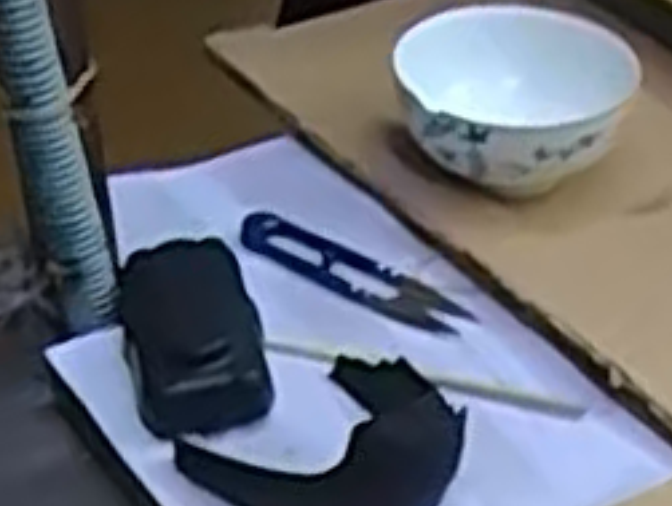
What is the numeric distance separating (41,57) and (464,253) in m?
0.209

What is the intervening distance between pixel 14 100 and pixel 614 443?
26.6 cm

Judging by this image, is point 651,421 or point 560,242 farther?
point 560,242

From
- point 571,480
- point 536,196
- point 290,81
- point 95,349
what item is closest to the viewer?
point 571,480

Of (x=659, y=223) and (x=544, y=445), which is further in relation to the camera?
(x=659, y=223)

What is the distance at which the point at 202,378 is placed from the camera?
2.089 feet

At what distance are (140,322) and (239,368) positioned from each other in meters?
0.067

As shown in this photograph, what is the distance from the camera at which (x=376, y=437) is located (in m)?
0.592

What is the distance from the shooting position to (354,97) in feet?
3.107

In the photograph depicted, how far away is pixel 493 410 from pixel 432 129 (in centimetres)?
15.0

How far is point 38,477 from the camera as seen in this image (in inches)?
25.89

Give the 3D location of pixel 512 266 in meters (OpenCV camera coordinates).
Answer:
(0.079, 0.006, 0.732)

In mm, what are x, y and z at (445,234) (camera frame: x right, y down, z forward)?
(50, -9, 756)

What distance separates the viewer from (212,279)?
0.699m

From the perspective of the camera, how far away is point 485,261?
736 millimetres

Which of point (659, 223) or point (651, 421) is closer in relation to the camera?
point (651, 421)

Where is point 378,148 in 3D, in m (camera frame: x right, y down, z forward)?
(0.021, -0.050, 0.801)

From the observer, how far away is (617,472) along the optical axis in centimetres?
62.7

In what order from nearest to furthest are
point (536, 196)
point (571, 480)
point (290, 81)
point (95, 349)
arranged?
point (571, 480) < point (95, 349) < point (536, 196) < point (290, 81)

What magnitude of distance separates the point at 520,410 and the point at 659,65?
0.257 meters

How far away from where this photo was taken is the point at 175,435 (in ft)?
2.112

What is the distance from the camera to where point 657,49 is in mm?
833

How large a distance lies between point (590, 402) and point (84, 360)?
0.674ft
